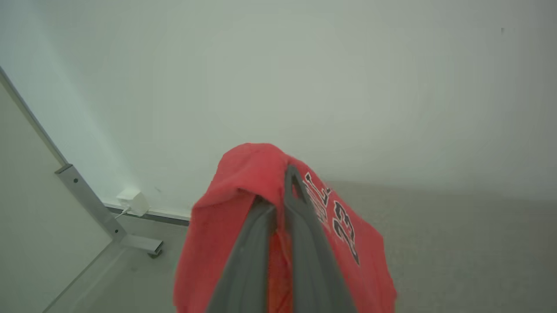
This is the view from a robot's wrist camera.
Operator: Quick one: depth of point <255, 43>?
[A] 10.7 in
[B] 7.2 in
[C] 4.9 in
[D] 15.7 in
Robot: D
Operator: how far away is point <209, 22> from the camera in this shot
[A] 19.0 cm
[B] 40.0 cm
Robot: B
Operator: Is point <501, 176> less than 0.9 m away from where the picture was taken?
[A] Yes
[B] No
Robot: A
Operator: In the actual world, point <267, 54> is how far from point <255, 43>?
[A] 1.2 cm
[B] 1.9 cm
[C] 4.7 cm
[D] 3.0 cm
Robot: D
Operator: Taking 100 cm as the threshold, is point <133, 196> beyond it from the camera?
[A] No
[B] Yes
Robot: A
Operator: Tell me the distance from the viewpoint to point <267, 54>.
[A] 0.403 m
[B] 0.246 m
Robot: A
